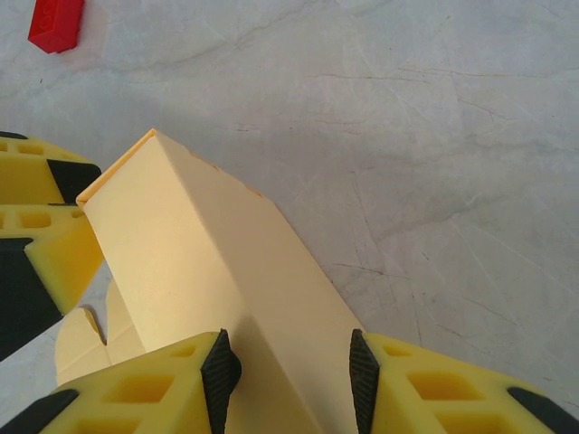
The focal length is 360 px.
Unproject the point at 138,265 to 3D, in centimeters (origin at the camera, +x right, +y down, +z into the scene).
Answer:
(-4.7, 1.5, 11.5)

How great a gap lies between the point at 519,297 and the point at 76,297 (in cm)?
18.5

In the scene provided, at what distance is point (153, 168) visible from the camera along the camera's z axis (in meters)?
0.119

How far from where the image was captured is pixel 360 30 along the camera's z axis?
0.726ft

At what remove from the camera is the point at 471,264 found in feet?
0.550

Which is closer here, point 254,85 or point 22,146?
point 22,146

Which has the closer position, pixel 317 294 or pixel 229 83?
pixel 317 294

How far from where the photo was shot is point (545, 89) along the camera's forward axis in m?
0.175

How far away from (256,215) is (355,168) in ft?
0.232

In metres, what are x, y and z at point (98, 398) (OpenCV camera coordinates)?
(-0.033, 0.031, 0.061)

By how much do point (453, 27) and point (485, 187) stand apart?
0.320ft

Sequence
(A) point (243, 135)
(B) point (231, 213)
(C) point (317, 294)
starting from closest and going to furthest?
1. (B) point (231, 213)
2. (C) point (317, 294)
3. (A) point (243, 135)

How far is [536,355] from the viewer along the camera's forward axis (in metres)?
0.150

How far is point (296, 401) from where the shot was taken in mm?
89

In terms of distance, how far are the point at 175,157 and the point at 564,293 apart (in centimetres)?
17.1

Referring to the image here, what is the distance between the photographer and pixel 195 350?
80 mm

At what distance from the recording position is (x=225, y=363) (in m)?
0.088
